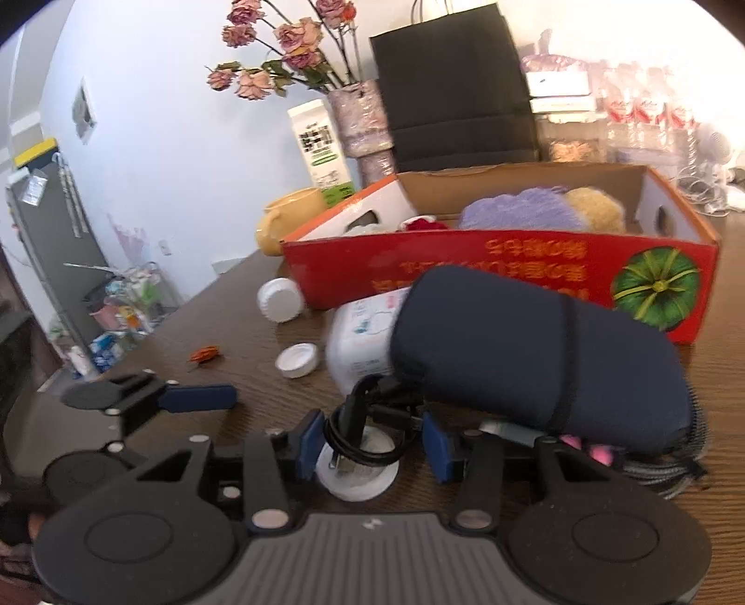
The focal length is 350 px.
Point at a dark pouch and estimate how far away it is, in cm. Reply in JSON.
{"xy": [547, 360], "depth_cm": 11.5}
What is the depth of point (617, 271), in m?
0.158
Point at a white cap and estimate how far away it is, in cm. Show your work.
Pixel: (280, 299)
Endpoints: (259, 308), (300, 291)
Apparent size = √((300 - 259)² + (308 - 291)²) = 44 px
Real size ≈ 4.0 cm
Distance = focal length · real size / apparent size = 350 · 4.0 / 44 = 31.8 cm
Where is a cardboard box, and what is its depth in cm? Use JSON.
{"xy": [655, 272], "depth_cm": 14.3}
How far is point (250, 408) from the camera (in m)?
0.232
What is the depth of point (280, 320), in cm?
31.8
